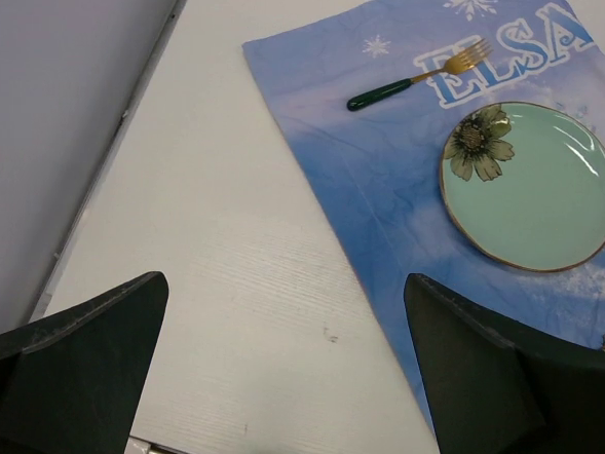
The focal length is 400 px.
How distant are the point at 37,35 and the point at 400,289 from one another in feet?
1.335

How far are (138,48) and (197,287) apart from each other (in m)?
0.308

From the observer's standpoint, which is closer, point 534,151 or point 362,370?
point 362,370

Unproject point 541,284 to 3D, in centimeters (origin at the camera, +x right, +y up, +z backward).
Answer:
(25.0, -6.0, -41.6)

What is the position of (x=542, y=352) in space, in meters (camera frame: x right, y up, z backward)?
(0.044, -0.023, -0.073)

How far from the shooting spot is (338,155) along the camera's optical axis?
1.482 feet

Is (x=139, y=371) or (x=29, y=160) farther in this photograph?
(x=29, y=160)

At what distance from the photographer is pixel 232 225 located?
0.429 m

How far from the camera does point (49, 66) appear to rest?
0.367 meters

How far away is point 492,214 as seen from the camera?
43.5 cm

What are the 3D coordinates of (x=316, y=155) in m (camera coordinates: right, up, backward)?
(0.016, 0.080, -0.451)

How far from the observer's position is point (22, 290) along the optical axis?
1.334 feet

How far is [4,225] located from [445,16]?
548 millimetres

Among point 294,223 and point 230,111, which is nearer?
point 294,223

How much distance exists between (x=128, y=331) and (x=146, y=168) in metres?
0.365

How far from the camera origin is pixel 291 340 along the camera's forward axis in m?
0.396

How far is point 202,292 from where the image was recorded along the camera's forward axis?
0.409m

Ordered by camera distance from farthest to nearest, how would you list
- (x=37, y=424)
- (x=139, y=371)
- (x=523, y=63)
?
(x=523, y=63) → (x=139, y=371) → (x=37, y=424)

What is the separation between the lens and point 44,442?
7.8 cm

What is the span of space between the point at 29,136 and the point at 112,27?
15.9 cm

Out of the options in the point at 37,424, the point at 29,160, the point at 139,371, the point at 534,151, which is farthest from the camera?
the point at 534,151

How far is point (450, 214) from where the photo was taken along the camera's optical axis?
1.379 ft

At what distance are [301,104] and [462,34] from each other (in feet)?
0.746
